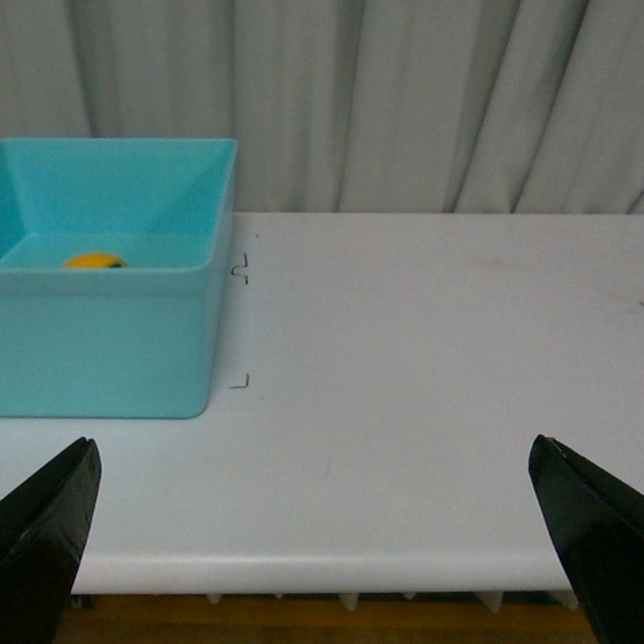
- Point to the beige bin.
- not in this picture
- is there a turquoise bin here
- yes
